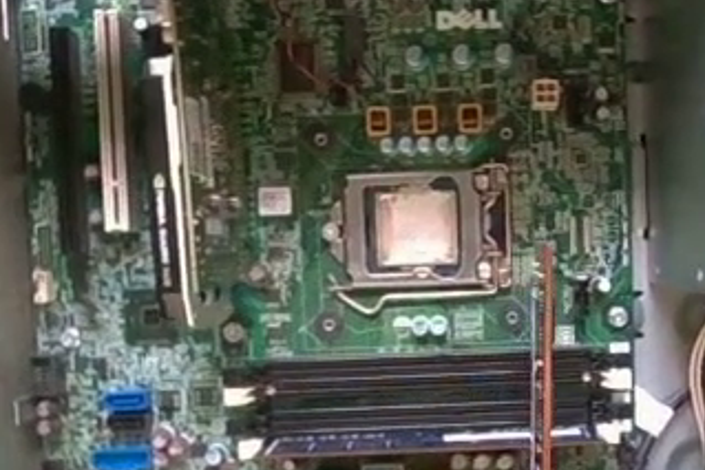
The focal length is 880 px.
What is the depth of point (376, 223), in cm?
35.3
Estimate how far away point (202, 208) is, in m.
0.295
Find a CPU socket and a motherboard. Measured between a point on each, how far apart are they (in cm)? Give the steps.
CPU socket: pixel (416, 228), depth ≈ 35.2 cm
Motherboard: pixel (308, 171), depth ≈ 35.5 cm
Offset in the image plane ≈ 5.0 cm
Depth offset = 35.5 - 35.2 = 0.3 cm
Distance = √(offset in the image plane² + depth offset²) = √(5.0² + 0.3²) = 5.0 cm
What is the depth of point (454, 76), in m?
0.355
